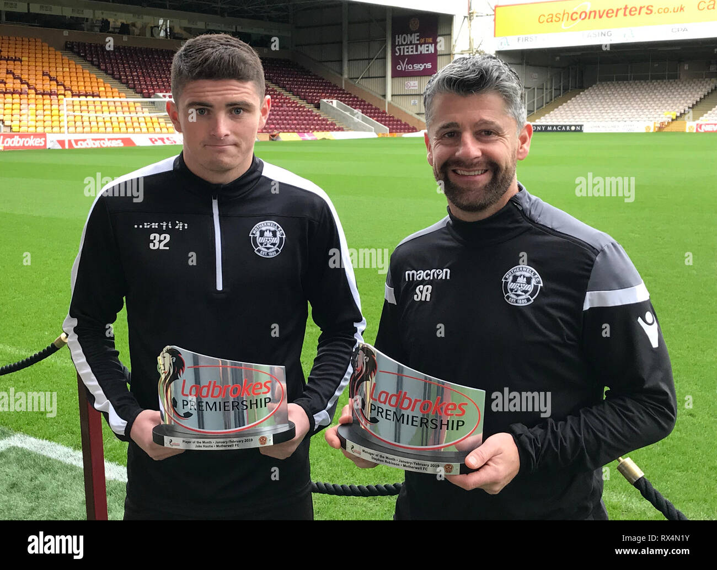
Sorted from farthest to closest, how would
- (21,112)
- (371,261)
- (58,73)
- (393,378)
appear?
1. (58,73)
2. (21,112)
3. (371,261)
4. (393,378)

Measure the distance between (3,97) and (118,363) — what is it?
2480cm

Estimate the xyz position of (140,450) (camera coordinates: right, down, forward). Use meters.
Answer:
(-0.60, 0.45, 2.02)

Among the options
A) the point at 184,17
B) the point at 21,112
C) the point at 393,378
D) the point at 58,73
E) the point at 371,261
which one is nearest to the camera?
the point at 393,378

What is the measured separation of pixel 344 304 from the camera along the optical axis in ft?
6.70

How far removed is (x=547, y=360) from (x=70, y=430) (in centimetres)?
294

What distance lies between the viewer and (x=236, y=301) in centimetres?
188

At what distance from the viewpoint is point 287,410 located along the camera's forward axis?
1711mm

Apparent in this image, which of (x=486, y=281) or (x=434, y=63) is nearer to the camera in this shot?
(x=486, y=281)

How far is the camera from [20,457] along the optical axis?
11.3ft

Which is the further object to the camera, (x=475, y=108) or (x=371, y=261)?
(x=371, y=261)

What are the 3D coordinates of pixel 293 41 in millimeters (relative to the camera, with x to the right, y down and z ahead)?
(-3469, -12955, 39188)

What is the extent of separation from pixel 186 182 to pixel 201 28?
35455 mm

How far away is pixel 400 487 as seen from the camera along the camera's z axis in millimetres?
2398

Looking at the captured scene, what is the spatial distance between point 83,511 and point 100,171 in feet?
40.1

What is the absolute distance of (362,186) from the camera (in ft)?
42.1

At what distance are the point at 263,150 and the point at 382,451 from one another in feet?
65.7

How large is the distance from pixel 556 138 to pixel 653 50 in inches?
593

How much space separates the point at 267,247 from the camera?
6.27ft

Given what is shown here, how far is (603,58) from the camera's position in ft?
133

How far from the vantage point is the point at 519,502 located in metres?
1.68

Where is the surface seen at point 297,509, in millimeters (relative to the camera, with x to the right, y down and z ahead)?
(-169, 620, 2043)

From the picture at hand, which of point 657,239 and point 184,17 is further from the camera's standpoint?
point 184,17
